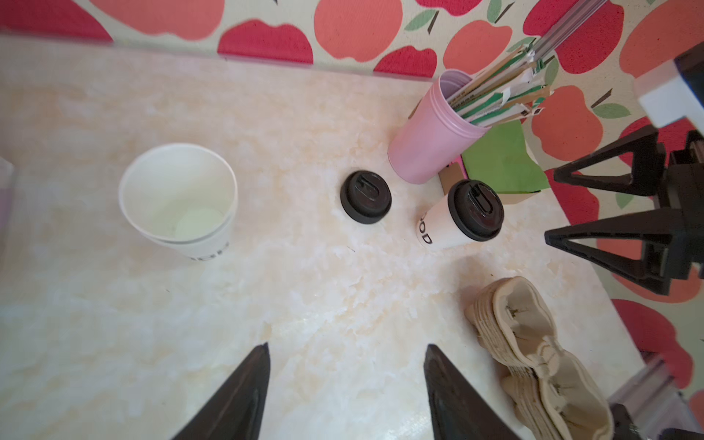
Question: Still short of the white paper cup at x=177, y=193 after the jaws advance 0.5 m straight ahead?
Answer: No.

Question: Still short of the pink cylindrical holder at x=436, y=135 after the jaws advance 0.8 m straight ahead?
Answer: No.

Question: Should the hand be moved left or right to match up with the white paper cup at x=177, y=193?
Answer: Left.

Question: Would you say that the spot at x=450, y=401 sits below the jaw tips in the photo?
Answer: Yes.

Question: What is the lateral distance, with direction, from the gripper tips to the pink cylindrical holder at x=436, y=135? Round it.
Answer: 0.14 m right.

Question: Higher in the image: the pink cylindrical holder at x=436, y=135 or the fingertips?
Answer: The pink cylindrical holder at x=436, y=135.

